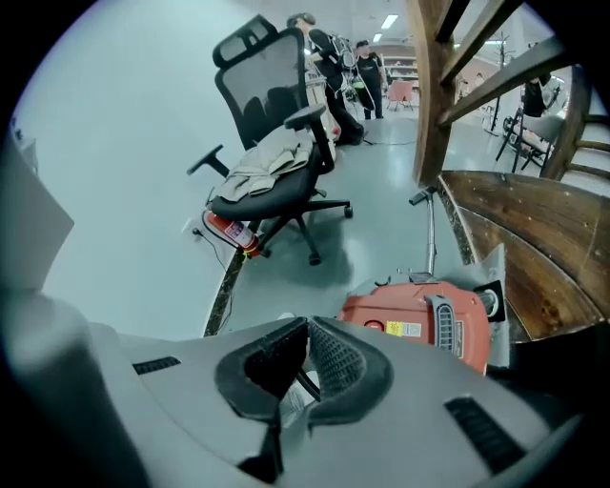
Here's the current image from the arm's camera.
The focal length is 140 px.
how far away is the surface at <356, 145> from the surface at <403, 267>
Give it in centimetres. around 151.9 centimeters
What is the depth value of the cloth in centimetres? around 55.1 centimeters
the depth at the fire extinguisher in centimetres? around 76.6 centimeters
